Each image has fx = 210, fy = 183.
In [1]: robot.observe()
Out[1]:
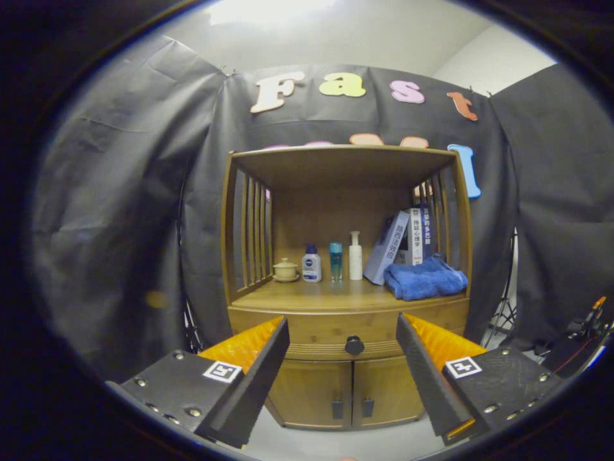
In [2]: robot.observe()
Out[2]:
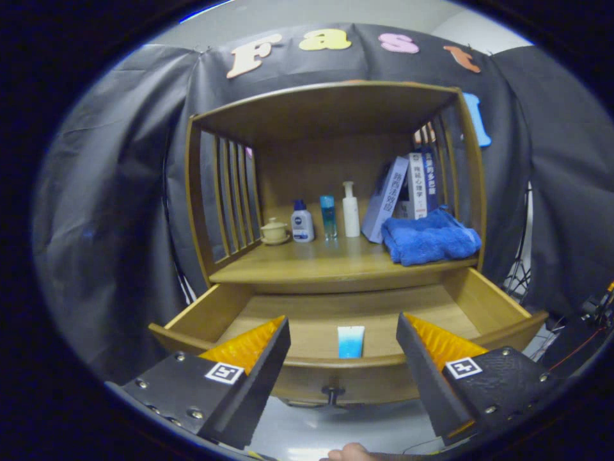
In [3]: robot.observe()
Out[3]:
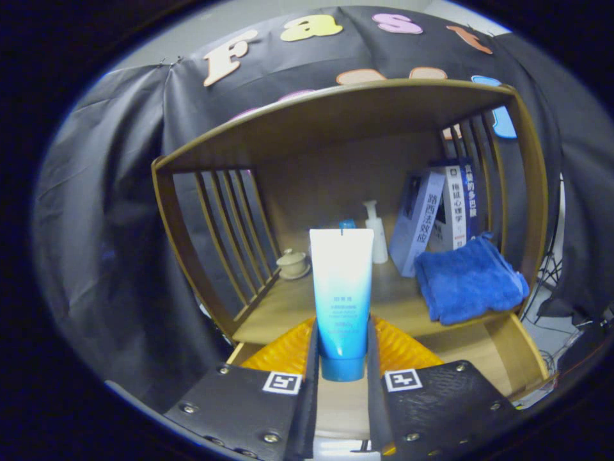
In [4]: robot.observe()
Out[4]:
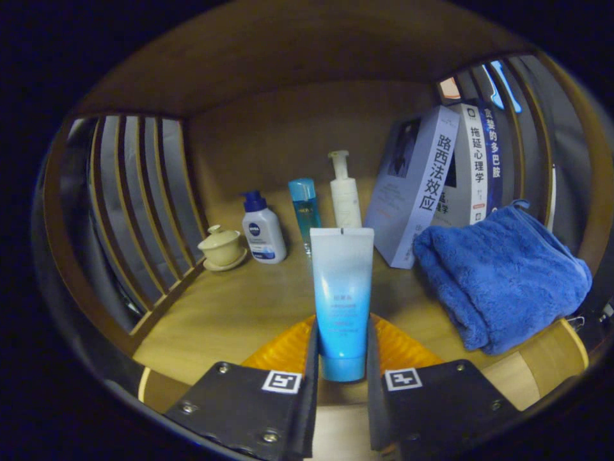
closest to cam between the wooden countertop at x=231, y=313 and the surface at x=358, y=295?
the surface at x=358, y=295
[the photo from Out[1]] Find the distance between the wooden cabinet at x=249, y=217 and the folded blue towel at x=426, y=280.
50.2 cm
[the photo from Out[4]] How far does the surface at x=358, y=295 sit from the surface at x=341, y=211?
23.2 cm
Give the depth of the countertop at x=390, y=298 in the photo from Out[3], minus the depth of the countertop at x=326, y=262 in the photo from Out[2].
-9.1 cm
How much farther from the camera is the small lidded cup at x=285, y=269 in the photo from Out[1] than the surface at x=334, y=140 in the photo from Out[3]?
22.4 cm
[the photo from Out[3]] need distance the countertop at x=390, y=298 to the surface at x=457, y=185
27.1 cm
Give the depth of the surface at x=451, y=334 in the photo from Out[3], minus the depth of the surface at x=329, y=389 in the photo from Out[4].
18.5 cm
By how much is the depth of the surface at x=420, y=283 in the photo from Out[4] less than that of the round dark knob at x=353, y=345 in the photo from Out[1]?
14.7 cm
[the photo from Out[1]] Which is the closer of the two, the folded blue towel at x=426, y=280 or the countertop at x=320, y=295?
the folded blue towel
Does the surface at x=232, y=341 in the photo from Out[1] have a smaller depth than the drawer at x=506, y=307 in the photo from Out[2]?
yes
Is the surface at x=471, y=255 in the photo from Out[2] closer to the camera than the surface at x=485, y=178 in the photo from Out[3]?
no
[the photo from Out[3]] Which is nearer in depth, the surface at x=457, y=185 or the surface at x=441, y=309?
the surface at x=441, y=309
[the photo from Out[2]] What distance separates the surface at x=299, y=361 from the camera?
15.9 cm
